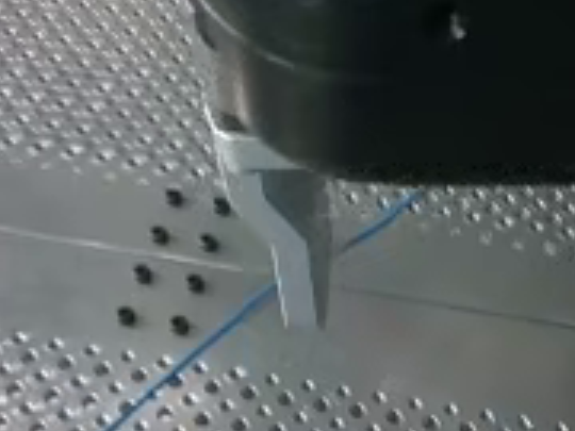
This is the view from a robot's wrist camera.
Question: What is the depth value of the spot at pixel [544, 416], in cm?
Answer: approximately 51.1 cm

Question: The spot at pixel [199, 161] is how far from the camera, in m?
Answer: approximately 0.641 m

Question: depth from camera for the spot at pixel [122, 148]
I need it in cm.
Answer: approximately 64.8 cm

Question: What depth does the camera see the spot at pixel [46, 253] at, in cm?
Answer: approximately 59.3 cm

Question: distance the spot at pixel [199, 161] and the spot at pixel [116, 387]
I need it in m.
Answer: approximately 0.169 m

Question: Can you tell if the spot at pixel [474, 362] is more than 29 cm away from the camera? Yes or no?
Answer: yes

